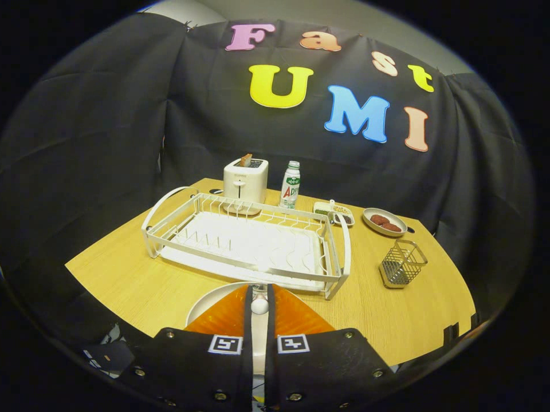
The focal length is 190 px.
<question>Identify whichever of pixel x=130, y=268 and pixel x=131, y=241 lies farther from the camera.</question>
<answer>Pixel x=131, y=241.</answer>
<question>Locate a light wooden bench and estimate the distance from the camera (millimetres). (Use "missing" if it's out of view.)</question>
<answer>x=132, y=274, 156 mm</answer>
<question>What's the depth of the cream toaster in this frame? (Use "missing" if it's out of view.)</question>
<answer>286 mm.</answer>
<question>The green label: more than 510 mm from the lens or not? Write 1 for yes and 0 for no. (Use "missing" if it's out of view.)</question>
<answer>0</answer>
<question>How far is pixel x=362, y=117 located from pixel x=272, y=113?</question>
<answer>252 mm.</answer>
